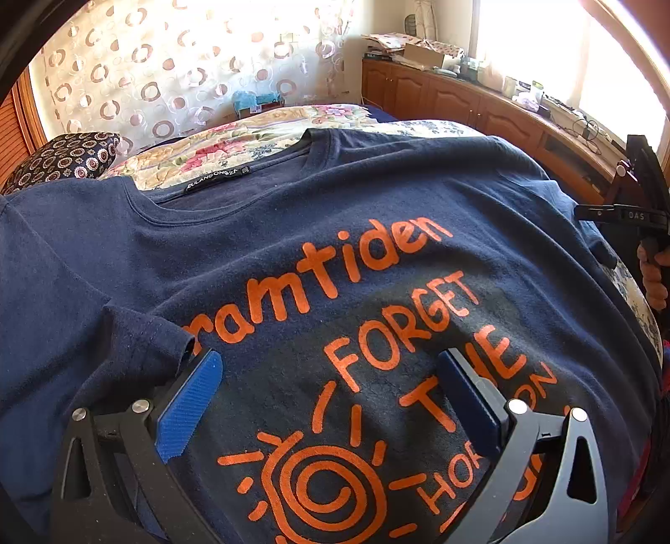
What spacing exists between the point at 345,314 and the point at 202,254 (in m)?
0.10

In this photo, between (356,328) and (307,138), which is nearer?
(356,328)

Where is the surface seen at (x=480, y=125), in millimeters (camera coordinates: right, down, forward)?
(786, -813, 983)

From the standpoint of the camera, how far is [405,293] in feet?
0.43

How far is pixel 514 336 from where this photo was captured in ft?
0.37

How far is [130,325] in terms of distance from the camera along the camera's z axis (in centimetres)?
8.5

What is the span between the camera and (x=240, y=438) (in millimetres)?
91

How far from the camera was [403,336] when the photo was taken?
119mm

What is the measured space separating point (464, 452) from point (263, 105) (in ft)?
6.07

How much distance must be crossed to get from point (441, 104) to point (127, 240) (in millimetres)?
1608

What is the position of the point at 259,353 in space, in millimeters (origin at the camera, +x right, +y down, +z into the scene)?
(-32, 33, 114)

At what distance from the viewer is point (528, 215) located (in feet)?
0.55

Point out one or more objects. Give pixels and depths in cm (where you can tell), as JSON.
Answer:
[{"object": "patterned pillow", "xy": [63, 155]}, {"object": "navy t-shirt", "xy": [293, 251], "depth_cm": 13.6}]

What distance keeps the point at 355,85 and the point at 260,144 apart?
4.510ft

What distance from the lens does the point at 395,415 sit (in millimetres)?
96

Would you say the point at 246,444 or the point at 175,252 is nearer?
the point at 246,444

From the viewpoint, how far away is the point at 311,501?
76 millimetres

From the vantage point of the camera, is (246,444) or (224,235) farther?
(224,235)
